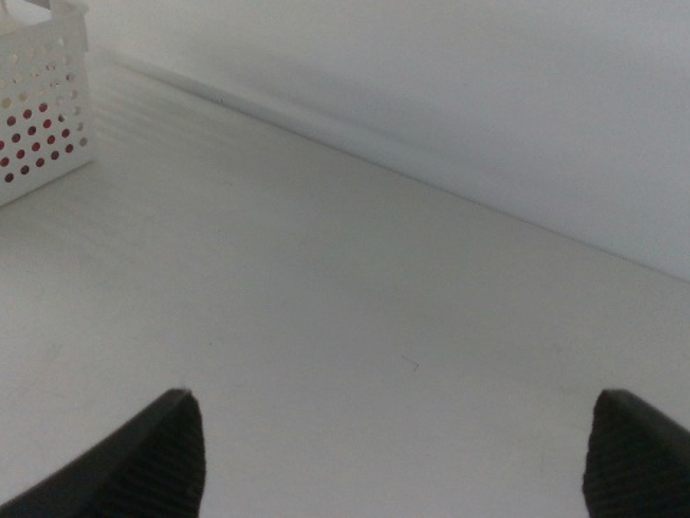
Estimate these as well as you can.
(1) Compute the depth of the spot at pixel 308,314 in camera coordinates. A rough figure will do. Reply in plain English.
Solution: About 494 mm from the camera.
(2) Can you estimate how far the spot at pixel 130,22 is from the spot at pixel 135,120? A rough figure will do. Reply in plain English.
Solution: They're about 168 mm apart.
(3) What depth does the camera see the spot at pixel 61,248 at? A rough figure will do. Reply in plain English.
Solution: Its depth is about 546 mm.
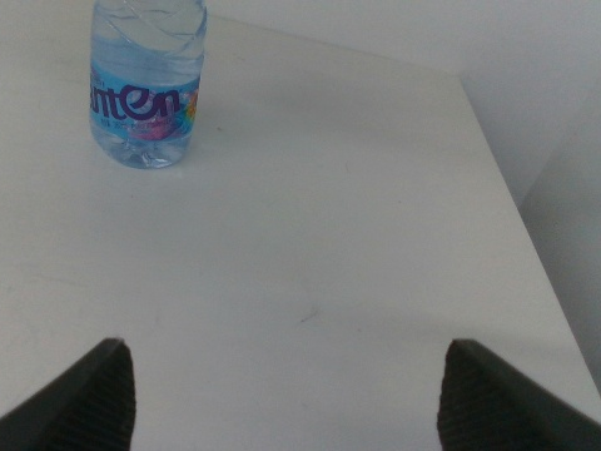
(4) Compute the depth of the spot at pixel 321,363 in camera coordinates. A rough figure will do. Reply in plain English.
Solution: About 287 mm from the camera.
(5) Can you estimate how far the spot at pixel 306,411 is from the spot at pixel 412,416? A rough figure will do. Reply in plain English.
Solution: They're about 54 mm apart.
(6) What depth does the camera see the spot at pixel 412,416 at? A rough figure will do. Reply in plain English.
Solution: Its depth is about 279 mm.
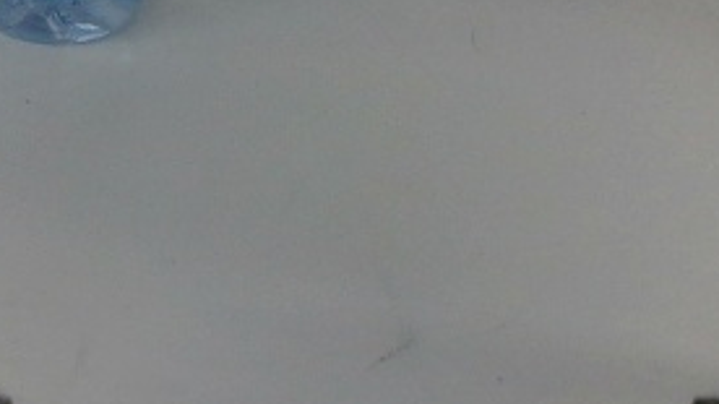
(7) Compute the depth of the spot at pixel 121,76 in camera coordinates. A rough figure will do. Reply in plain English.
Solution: About 360 mm from the camera.
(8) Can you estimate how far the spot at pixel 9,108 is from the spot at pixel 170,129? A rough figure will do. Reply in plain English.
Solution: They're about 47 mm apart.
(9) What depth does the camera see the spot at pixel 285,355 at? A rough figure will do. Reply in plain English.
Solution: Its depth is about 298 mm.
